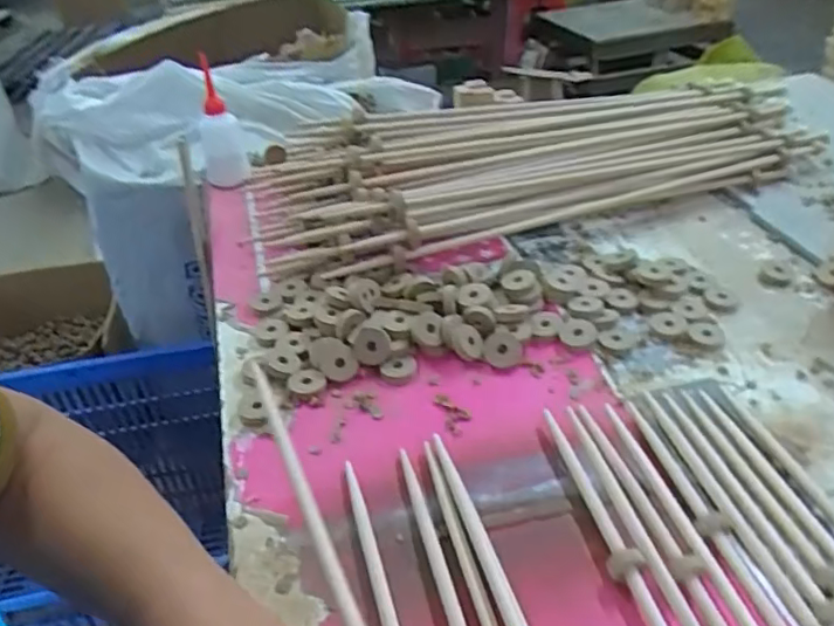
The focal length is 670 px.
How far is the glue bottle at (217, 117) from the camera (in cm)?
102.7
